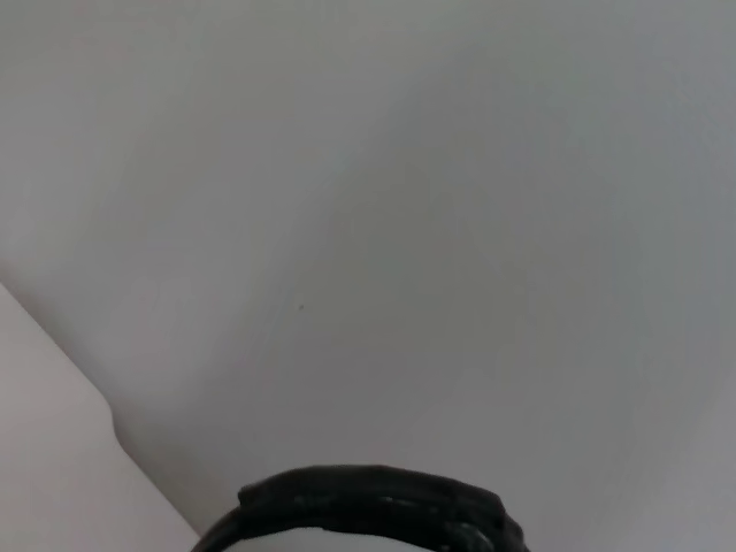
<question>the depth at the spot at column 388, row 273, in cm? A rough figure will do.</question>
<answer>Around 46 centimetres</answer>
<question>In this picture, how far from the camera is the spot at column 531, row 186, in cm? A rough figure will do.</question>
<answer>Around 43 centimetres</answer>
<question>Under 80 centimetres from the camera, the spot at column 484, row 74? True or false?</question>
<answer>True</answer>
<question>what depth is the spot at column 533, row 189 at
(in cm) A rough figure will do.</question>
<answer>Around 43 centimetres</answer>
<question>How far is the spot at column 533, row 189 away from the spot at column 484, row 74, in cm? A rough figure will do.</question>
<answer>Around 8 centimetres</answer>
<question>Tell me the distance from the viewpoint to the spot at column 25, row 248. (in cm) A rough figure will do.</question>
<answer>Around 59 centimetres</answer>
